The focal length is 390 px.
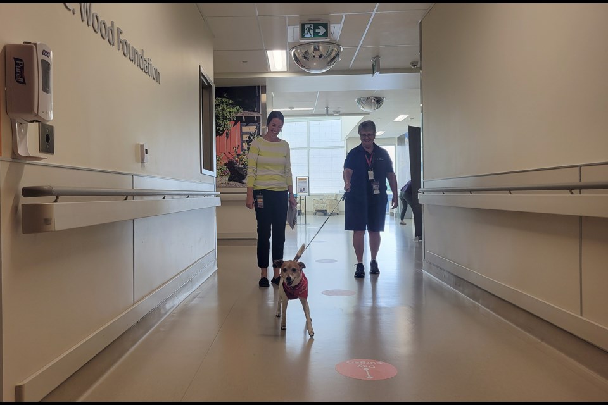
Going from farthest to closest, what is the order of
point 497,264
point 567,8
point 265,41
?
point 265,41 → point 497,264 → point 567,8

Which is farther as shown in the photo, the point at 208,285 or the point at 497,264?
the point at 208,285

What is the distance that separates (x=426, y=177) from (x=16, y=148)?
3664mm

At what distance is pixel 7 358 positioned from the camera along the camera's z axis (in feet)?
4.01

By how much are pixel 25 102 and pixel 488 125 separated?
8.82 feet

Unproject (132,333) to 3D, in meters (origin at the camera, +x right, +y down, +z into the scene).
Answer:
(-0.96, 0.73, 2.16)

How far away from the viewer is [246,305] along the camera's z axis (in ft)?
9.41

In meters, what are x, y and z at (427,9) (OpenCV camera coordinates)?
(1.33, -2.08, 4.16)

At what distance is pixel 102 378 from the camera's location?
1.73m

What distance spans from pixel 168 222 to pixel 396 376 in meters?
1.97

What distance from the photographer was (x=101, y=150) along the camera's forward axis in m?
1.89

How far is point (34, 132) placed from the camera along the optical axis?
138 centimetres

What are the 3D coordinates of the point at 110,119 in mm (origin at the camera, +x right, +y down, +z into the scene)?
(-1001, -428, 1999)

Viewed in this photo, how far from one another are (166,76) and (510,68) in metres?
2.43

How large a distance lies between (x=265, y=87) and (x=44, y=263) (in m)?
5.73

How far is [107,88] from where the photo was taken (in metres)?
1.97

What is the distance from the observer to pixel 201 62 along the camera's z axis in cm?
417

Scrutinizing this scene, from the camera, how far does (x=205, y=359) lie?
6.26 feet

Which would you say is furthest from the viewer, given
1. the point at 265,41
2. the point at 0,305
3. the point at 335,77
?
the point at 335,77

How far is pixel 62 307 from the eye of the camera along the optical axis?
5.07ft

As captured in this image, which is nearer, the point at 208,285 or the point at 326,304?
the point at 326,304

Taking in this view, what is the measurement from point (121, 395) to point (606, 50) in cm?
251

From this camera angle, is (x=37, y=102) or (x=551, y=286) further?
(x=551, y=286)
